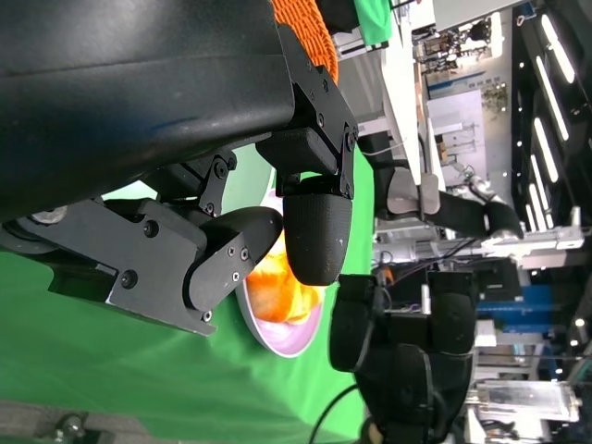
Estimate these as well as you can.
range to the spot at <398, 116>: 123.8 centimeters
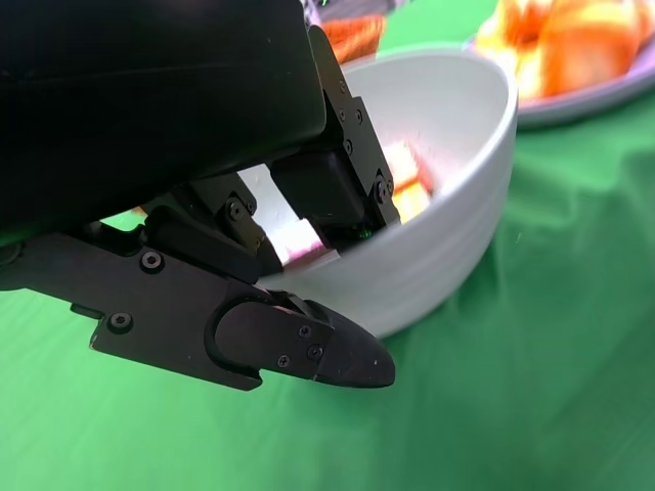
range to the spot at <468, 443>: 16.7 centimeters
